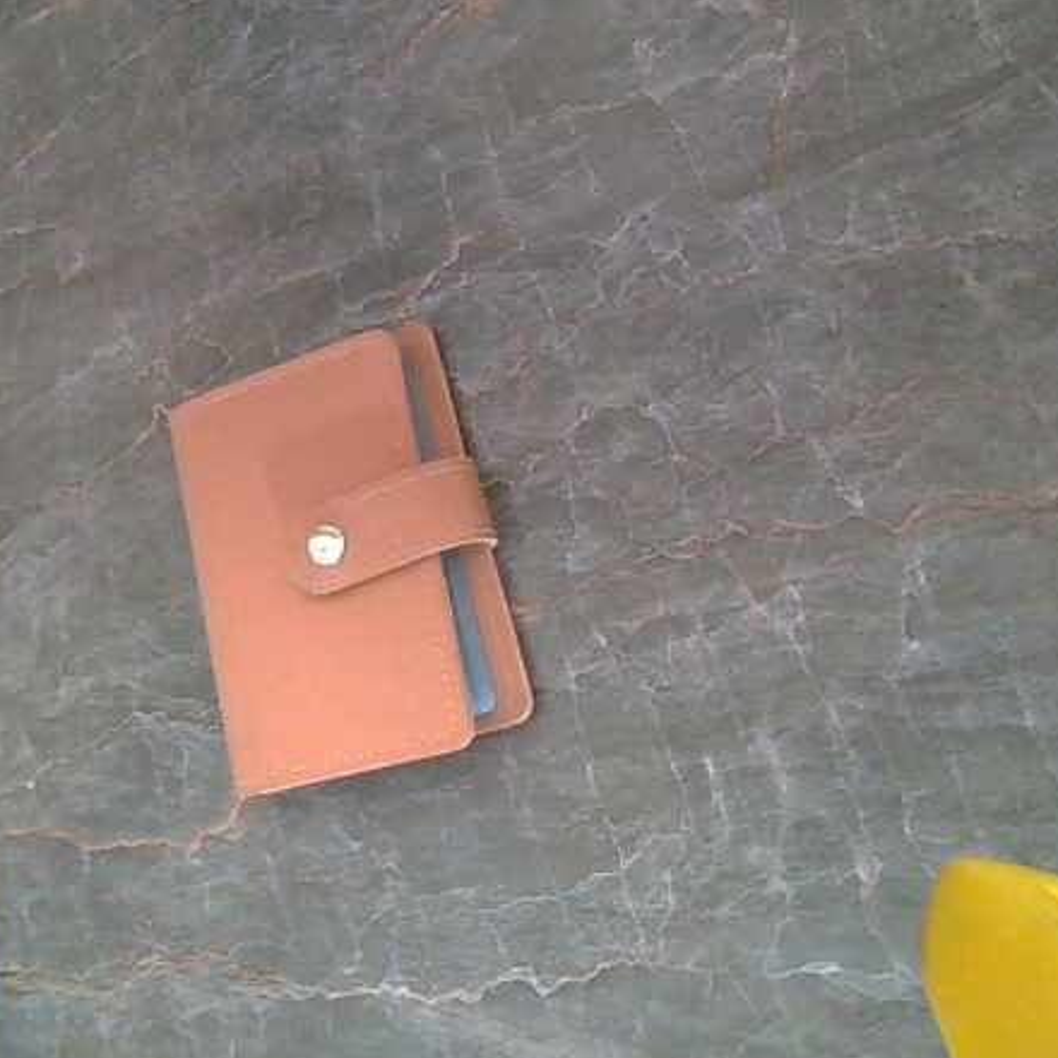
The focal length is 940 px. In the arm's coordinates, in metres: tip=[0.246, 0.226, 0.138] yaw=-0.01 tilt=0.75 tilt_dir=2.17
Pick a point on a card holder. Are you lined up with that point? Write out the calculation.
Card holder: pixel (330, 486)
Where the gripper would land if lowered vertically: (724, 785)
Error right in the picture: about -0.086 m
Error up in the picture: about 0.070 m
Picture right, in the arm's axes = (cos(yaw), sin(yaw)) = (cos(-0.01), sin(-0.01)) = (1.000, -0.010)
Picture up, in the arm's axes = (-sin(yaw), cos(yaw)) = (0.010, 1.000)
Move = error right * picture right + error up * picture up = -0.086 * (1.000, -0.010) + 0.070 * (0.010, 1.000) = (-0.085, 0.071) m
Target = tip + move = (0.246, 0.226) + (-0.085, 0.071) = (0.161, 0.297) m
Length of the move = sqrt((-0.085)^2 + 0.071^2) = 0.111 m
Lined up (within 0.02 m)? 0.111 >= 0.02, so no
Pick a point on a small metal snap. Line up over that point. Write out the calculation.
Small metal snap: pixel (325, 547)
Where the gripper would land if lowered vertically: (724, 785)
Error right in the picture: about -0.084 m
Error up in the picture: about 0.054 m
Picture right, in the arm's axes = (cos(yaw), sin(yaw)) = (cos(-0.01), sin(-0.01)) = (1.000, -0.010)
Picture up, in the arm's axes = (-sin(yaw), cos(yaw)) = (0.010, 1.000)
Move = error right * picture right + error up * picture up = -0.084 * (1.000, -0.010) + 0.054 * (0.010, 1.000) = (-0.083, 0.055) m
Target = tip + move = (0.246, 0.226) + (-0.083, 0.055) = (0.163, 0.281) m
Length of the move = sqrt((-0.083)^2 + 0.055^2) = 0.100 m
Lined up to begin with (within 0.02 m)? 0.100 >= 0.02, so no
